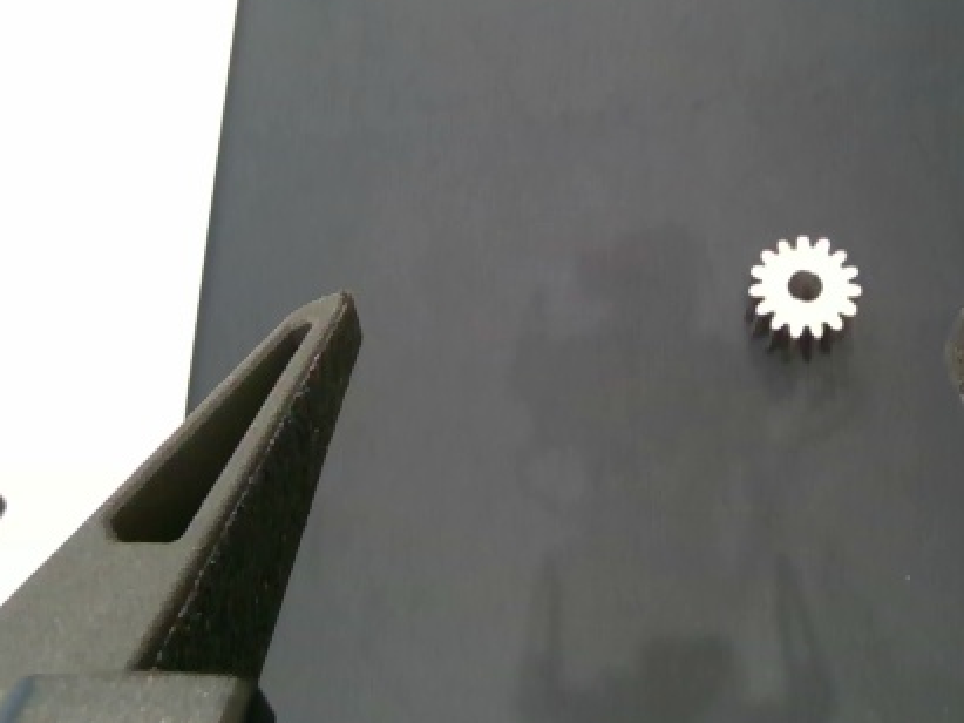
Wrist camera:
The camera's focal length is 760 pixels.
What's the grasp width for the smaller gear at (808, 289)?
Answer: 5cm
